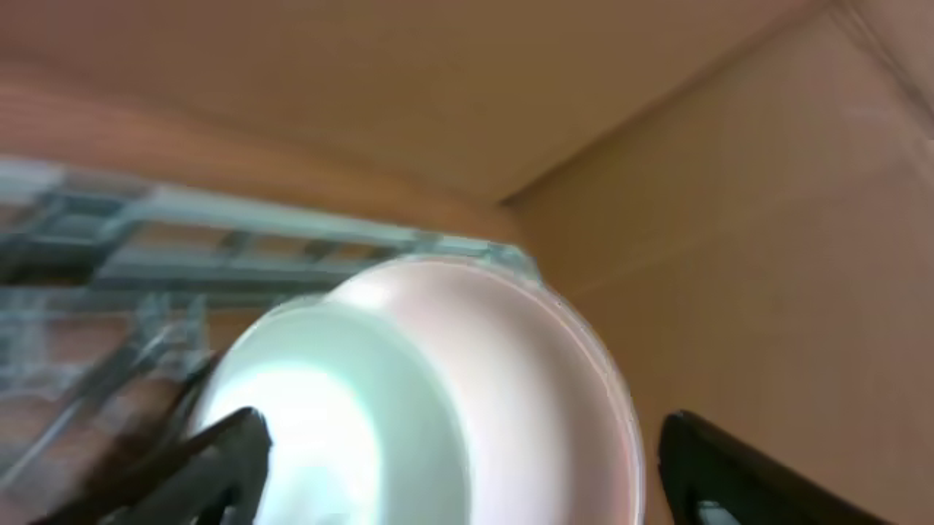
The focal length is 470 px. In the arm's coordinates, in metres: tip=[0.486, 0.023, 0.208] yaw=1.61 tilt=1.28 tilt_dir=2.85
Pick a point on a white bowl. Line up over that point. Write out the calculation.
White bowl: at (336, 409)
Spot straight below the gripper: below the image
Error right in the image ~ 0.061 m
Error up in the image ~ 0.067 m
Image right, in the arm's axes = (cos(yaw), sin(yaw)) = (cos(1.61), sin(1.61)) = (-0.039, 0.999)
Image up, in the arm's axes = (-sin(yaw), cos(yaw)) = (-0.999, -0.039)
Move = error right * image right + error up * image up = 0.061 * (-0.039, 0.999) + 0.067 * (-0.999, -0.039) = (-0.069, 0.058) m
Target = tip + move = (0.486, 0.023) + (-0.069, 0.058) = (0.417, 0.081) m
Distance to move = sqrt((-0.069)**2 + 0.058**2) = 0.090 m
Lined up to begin with (within 0.02 m)? 0.090 >= 0.02, so no
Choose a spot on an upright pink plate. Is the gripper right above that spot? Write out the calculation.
Upright pink plate: at (540, 379)
Spot straight below the gripper: below the image
Error right in the image ~ 0.111 m
Error up in the image ~ 0.071 m
Image right, in the arm's axes = (cos(yaw), sin(yaw)) = (cos(1.61), sin(1.61)) = (-0.039, 0.999)
Image up, in the arm's axes = (-sin(yaw), cos(yaw)) = (-0.999, -0.039)
Move = error right * image right + error up * image up = 0.111 * (-0.039, 0.999) + 0.071 * (-0.999, -0.039) = (-0.075, 0.108) m
Target = tip + move = (0.486, 0.023) + (-0.075, 0.108) = (0.411, 0.131) m
Distance to move = sqrt((-0.075)**2 + 0.108**2) = 0.131 m
Lined up (within 0.02 m)? 0.131 >= 0.02, so no
